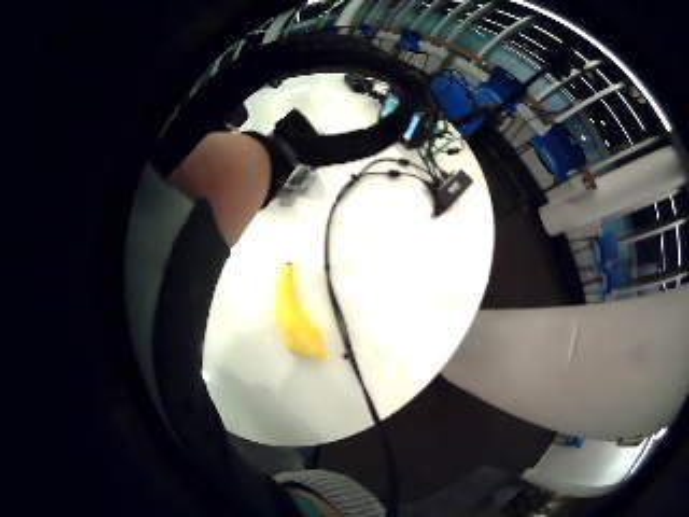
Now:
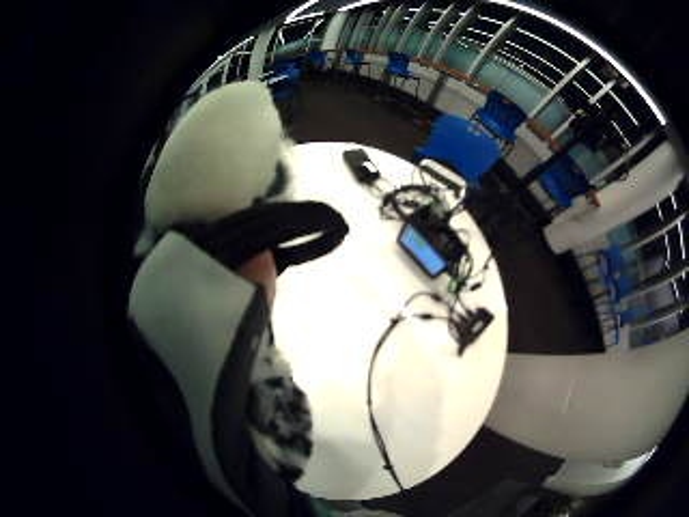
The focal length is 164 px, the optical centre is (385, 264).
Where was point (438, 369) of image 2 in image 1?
[411, 225]
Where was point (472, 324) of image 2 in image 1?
[448, 185]
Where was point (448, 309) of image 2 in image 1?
[421, 170]
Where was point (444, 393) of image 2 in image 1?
[421, 261]
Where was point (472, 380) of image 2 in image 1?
[459, 258]
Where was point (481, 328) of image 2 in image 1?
[459, 189]
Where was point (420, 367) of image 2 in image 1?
[389, 216]
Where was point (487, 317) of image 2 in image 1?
[466, 181]
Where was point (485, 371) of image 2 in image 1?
[475, 254]
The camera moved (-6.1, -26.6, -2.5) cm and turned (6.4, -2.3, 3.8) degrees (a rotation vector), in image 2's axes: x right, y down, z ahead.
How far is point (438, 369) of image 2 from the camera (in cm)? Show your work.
In image 1: (411, 225)
Lens distortion: too large to triangulate
Estimated depth ≈ 30.3 cm
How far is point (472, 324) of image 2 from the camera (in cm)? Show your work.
In image 1: (448, 185)
Lens distortion: too large to triangulate
Estimated depth ≈ 31.4 cm
